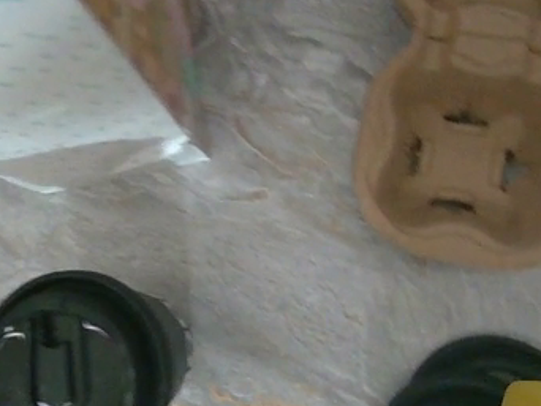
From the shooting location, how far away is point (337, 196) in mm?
364

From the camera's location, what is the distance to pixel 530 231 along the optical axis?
11.99 inches

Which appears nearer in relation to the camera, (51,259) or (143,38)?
(143,38)

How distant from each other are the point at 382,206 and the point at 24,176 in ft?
0.609

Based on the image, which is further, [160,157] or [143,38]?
[160,157]

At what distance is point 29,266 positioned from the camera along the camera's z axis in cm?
37.9

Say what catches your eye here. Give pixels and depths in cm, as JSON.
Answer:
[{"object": "brown moulded cup carrier", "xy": [495, 41], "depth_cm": 30.3}]

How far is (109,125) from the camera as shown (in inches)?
10.32

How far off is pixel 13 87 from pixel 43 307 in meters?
0.092

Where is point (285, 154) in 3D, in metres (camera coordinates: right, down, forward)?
(0.008, -0.029, 0.371)

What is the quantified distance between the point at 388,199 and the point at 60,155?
16.2cm

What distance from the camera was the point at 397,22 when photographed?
1.221 ft

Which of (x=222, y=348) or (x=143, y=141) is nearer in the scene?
(x=143, y=141)

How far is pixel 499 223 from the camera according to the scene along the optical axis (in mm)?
325

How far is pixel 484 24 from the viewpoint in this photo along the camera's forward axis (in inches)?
12.01

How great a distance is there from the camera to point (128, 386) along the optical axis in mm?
241

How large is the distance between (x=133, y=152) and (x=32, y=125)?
7.2 cm

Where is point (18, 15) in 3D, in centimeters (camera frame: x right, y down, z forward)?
(-6.9, -5.1, 15.9)
